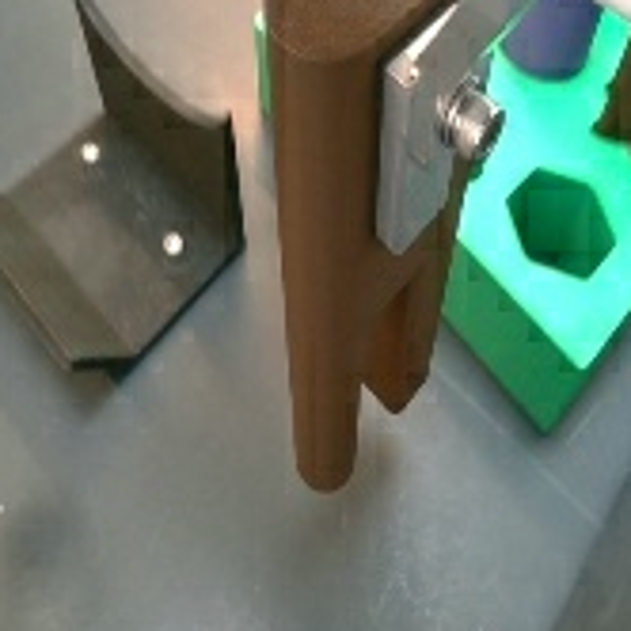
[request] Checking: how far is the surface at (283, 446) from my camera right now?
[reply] 0.287 metres
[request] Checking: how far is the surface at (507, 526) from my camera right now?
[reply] 0.270 metres
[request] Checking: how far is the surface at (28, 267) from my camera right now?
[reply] 0.297 metres
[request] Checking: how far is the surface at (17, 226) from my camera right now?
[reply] 0.323 metres
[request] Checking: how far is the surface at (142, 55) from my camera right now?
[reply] 0.402 metres
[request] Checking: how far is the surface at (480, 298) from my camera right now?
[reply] 0.282 metres
